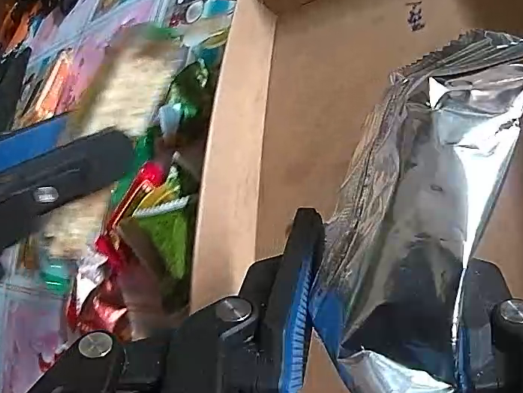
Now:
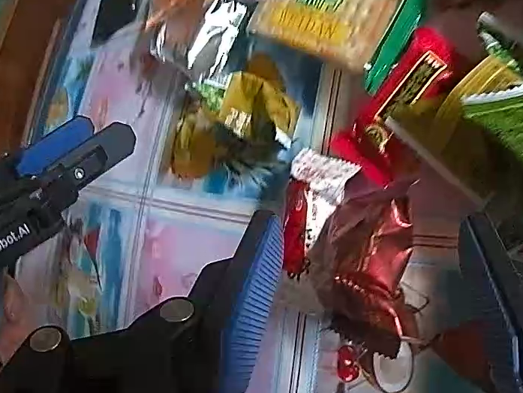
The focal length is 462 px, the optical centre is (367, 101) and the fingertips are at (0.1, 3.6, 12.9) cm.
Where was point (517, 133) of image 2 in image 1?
[159, 234]
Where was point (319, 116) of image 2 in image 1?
[97, 225]
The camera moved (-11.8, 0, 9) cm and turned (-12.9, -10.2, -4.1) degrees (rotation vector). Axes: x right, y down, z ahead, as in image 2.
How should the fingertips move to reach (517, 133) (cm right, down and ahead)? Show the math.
Match in image 1: (159, 234)
Lens distortion: too large to triangulate
Depth ≈ 14.8 cm
Right of the camera ≈ 5.0 cm
Down from the camera ≈ 1.1 cm
From the fingertips = (right, down, depth) - fingertips = (5.0, 1.1, 14.8) - (0.1, 3.6, 12.9) = (4.9, -2.5, 1.9) cm
Between the fingers? no
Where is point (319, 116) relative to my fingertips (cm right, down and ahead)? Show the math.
Match in image 1: (97, 225)
Lens distortion: too large to triangulate
Depth ≈ 23.6 cm
Right of the camera = (x - centre x) · depth / focal length = (319 - 367) · 23.6 / 462 = -2.5 cm
Down from the camera = (y - centre y) · depth / focal length = (116 - 101) · 23.6 / 462 = 0.8 cm
From the fingertips = (right, down, depth) - fingertips = (-2.5, 0.8, 23.6) - (0.1, 3.6, 12.9) = (-2.6, -2.8, 10.7) cm
Between the fingers? no
